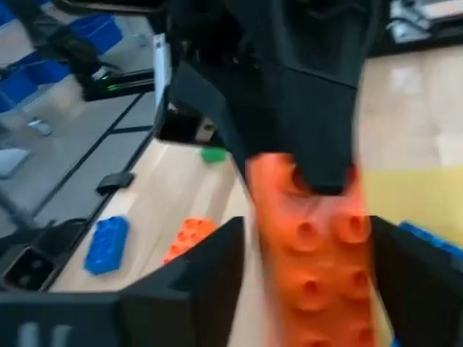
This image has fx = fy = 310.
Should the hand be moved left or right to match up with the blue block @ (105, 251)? left
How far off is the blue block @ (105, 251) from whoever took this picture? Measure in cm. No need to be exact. 33
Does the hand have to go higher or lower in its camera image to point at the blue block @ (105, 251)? down
